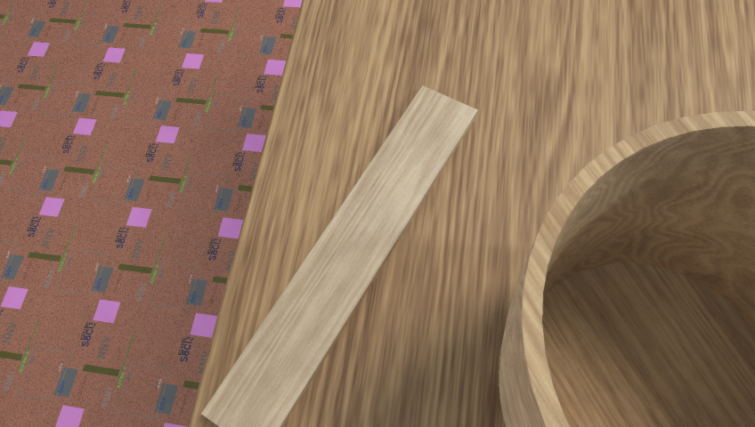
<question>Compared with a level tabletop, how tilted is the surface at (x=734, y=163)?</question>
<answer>89°</answer>
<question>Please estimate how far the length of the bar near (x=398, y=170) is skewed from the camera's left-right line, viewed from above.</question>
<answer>59°</answer>
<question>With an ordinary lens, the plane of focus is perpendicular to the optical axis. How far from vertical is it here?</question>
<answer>66°</answer>
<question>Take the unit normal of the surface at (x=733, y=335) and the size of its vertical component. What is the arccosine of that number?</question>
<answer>0°</answer>
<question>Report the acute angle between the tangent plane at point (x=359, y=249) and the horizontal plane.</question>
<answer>0°</answer>
